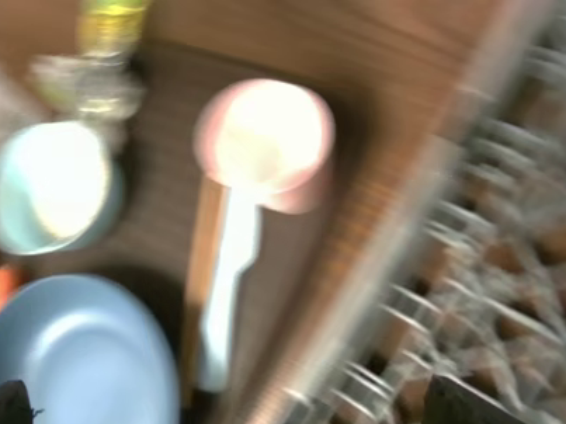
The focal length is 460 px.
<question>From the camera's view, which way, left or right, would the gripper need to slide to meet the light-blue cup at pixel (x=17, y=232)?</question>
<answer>Left.</answer>
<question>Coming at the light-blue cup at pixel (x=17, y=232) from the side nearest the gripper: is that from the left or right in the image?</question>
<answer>Right.</answer>
